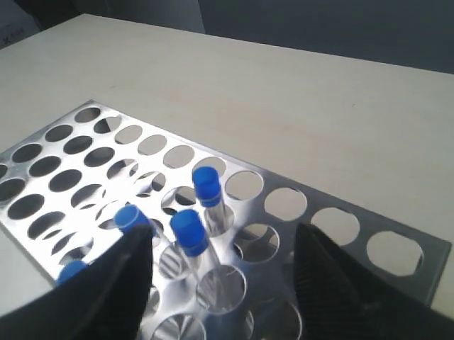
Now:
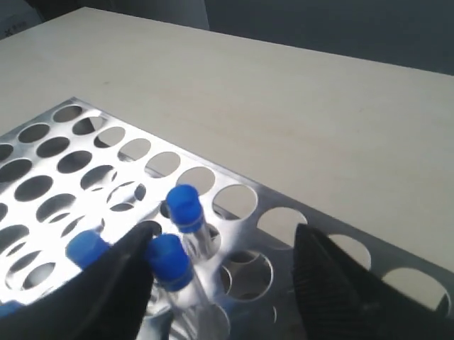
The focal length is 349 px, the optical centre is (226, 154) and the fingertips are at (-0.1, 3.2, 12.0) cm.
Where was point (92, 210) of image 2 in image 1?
[120, 196]
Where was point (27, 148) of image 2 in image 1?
[54, 146]
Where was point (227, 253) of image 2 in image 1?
[240, 226]
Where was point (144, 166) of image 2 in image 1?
[162, 158]
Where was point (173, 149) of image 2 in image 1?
[187, 142]
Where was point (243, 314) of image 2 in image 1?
[255, 276]
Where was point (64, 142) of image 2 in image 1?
[88, 140]
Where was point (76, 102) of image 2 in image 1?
[94, 104]
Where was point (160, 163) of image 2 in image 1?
[176, 156]
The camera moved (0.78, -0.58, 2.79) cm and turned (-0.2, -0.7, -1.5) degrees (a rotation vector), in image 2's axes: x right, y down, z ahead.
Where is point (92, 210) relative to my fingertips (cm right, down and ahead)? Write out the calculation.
Match in image 1: (120, 196)
Lens distortion: small
Corrected for the turn = (120, 196) rotated by (0.2, 0.7, 1.5) degrees = (124, 192)
Disparity in x = 124 - 92 = 32 px
Pixels from centre = 124 - 226 = -102 px
Depth = (focal length * move right - pixels from centre * move ahead) / disparity = (349 * 0.78 - (-102) * 2.79) / 32 = (272.22 - (-284.58)) / 32 = 556.8 / 32 = 17.4 cm
Right of the camera = (x - centre x) * depth / focal length = (92 - 226) * 17.4 / 349 = -6.7 cm
Down from the camera = (y - centre y) * depth / focal length = (210 - 154) * 17.4 / 349 = 2.8 cm
Offset = (right, down, depth) - fingertips = (-6.7, 2.8, 17.4) - (-0.1, 3.2, 12.0) = (-6.6, -0.4, 5.4) cm
Between the fingers? no
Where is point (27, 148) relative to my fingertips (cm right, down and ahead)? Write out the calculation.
Match in image 1: (54, 146)
Lens distortion: small
Corrected for the turn = (54, 146) rotated by (0.2, 0.7, 1.5) degrees = (60, 140)
Disparity in x = 60 - 27 = 33 px
Pixels from centre = 60 - 226 = -166 px
Depth = (focal length * move right - pixels from centre * move ahead) / disparity = (349 * 0.78 - (-166) * 2.79) / 33 = (272.22 - (-463.14)) / 33 = 735.36 / 33 = 22.3 cm
Right of the camera = (x - centre x) * depth / focal length = (27 - 226) * 22.3 / 349 = -12.7 cm
Down from the camera = (y - centre y) * depth / focal length = (148 - 154) * 22.3 / 349 = -0.4 cm
Offset = (right, down, depth) - fingertips = (-12.7, -0.4, 22.3) - (-0.1, 3.2, 12.0) = (-12.6, -3.6, 10.3) cm
Between the fingers? no
